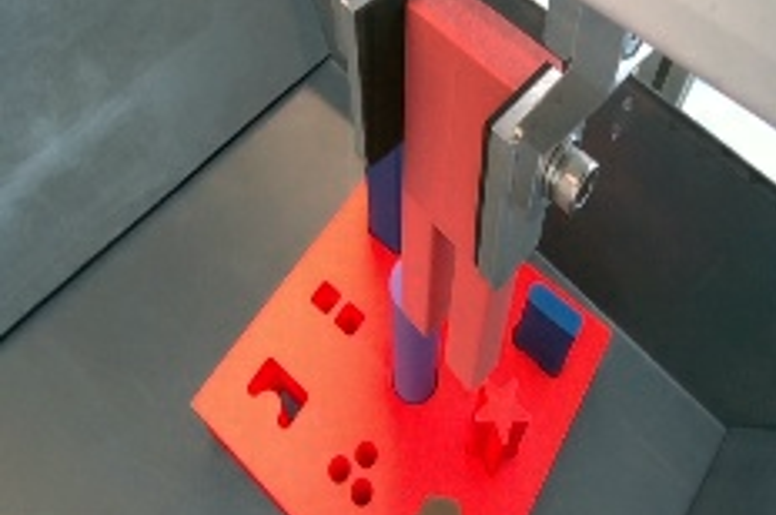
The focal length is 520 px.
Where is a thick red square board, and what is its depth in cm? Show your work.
Position in the image: (336, 362)
Edges: (233, 348), (533, 503)
Apparent size = √((533 - 233)² + (503 - 348)²) = 338 px
Real size ≈ 23.6 cm
Depth = focal length · real size / apparent size = 520 · 23.6 / 338 = 36.3 cm
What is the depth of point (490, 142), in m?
0.112
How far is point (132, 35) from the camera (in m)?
0.490
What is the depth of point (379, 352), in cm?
40.0
